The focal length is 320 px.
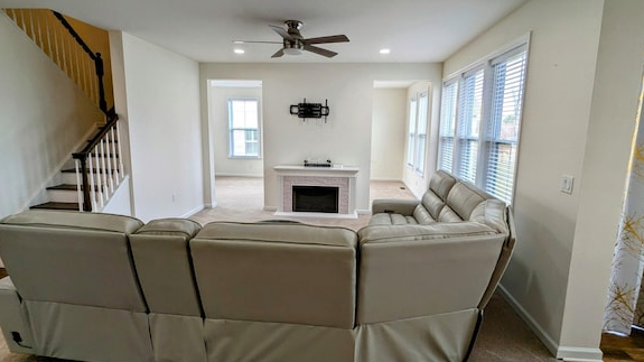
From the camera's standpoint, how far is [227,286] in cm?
160

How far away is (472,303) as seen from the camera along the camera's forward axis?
1784 mm

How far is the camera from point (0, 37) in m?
3.41

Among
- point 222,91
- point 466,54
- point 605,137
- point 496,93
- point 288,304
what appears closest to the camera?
point 288,304

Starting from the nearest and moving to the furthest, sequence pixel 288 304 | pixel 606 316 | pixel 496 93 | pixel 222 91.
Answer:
pixel 288 304, pixel 606 316, pixel 496 93, pixel 222 91

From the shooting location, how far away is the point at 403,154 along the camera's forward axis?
29.7 ft

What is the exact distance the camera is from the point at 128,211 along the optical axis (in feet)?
13.4

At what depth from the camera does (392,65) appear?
17.7ft

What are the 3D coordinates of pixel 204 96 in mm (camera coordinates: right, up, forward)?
(-2125, 1519, 5821)

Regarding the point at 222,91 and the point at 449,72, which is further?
the point at 222,91

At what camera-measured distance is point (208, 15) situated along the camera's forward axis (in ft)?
10.6

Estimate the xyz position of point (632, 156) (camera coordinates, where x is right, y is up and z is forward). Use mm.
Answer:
(2041, 162, 2088)

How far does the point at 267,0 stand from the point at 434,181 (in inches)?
102

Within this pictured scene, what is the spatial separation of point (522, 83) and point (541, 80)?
12.3 inches

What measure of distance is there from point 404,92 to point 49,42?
24.6ft

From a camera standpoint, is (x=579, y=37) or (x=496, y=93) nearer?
(x=579, y=37)

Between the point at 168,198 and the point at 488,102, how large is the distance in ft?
14.9

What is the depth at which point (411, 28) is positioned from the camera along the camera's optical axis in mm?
3537

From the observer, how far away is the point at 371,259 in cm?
152

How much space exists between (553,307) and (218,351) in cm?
220

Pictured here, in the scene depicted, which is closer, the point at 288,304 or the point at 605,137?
the point at 288,304

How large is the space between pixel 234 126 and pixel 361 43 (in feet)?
20.8

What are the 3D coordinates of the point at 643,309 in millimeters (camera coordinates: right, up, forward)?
(2385, -955, 2348)
